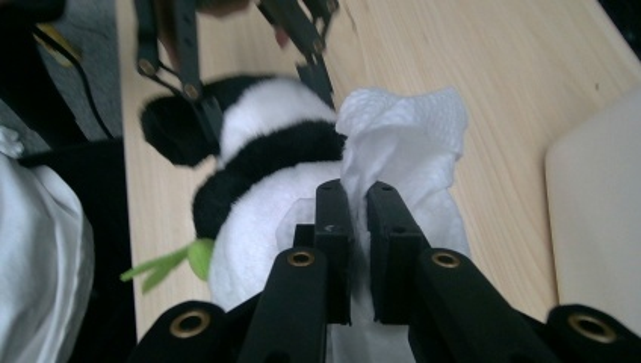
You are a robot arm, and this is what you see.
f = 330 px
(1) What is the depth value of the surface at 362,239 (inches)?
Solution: 3.7 in
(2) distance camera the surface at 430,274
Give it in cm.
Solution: 6.4 cm
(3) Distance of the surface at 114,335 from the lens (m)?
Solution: 0.353 m
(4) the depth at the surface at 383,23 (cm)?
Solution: 39.5 cm
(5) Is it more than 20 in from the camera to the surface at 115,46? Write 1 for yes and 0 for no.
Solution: 1
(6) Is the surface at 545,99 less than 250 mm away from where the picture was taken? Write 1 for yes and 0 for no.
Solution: 0
